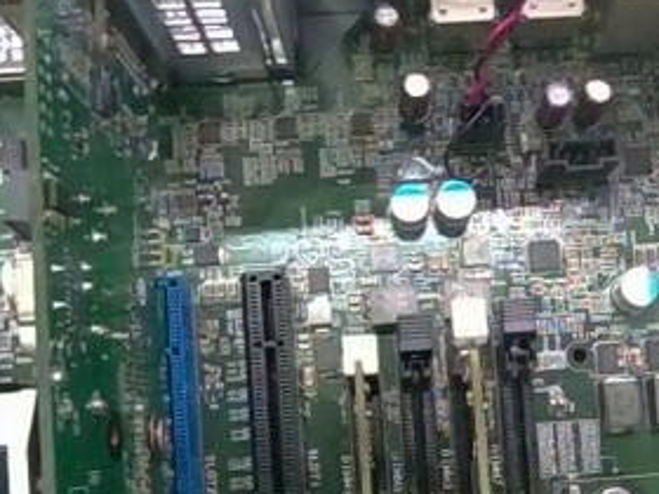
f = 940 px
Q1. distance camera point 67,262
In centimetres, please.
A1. The camera is 13.4 centimetres from point 67,262.

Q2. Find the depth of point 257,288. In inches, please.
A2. 7.4 inches, roughly.

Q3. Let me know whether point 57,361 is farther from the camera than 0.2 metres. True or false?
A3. False

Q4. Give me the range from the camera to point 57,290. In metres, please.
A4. The camera is 0.129 metres from point 57,290.

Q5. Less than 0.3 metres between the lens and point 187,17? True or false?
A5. True

